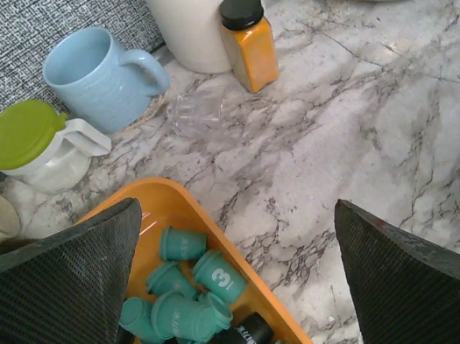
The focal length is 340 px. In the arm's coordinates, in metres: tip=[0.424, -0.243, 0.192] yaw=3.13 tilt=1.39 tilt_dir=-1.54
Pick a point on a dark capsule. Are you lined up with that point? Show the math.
Dark capsule: pixel (244, 334)
Going straight down, the gripper lands at: (274, 282)
Offset right in the picture ≈ -0.022 m
Offset up in the picture ≈ -0.042 m
Picture right, in the arm's axes = (cos(yaw), sin(yaw)) = (cos(3.13), sin(3.13)) = (-1.000, 0.012)
Picture up, in the arm's axes = (-sin(yaw), cos(yaw)) = (-0.012, -1.000)
Move = offset right × picture right + offset up × picture up = -0.022 × (-1.000, 0.012) + (-0.042) × (-0.012, -1.000) = (0.023, 0.042) m
New position = tip + move = (0.424, -0.243) + (0.023, 0.042) = (0.447, -0.201) m
Length of the move = √(0.023² + 0.042²) = 0.048 m
Lined up (within 0.02 m)? 0.048 ≥ 0.02, so no
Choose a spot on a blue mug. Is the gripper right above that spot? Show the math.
Blue mug: pixel (100, 76)
Going straight down, the gripper lands at: (274, 282)
Offset right in the picture ≈ -0.166 m
Offset up in the picture ≈ 0.202 m
Picture right, in the arm's axes = (cos(yaw), sin(yaw)) = (cos(3.13), sin(3.13)) = (-1.000, 0.012)
Picture up, in the arm's axes = (-sin(yaw), cos(yaw)) = (-0.012, -1.000)
Move = offset right × picture right + offset up × picture up = -0.166 × (-1.000, 0.012) + 0.202 × (-0.012, -1.000) = (0.164, -0.204) m
New position = tip + move = (0.424, -0.243) + (0.164, -0.204) = (0.588, -0.447) m
Length of the move = √(0.164² + (-0.204)²) = 0.262 m
Lined up (within 0.02 m)? 0.262 ≥ 0.02, so no
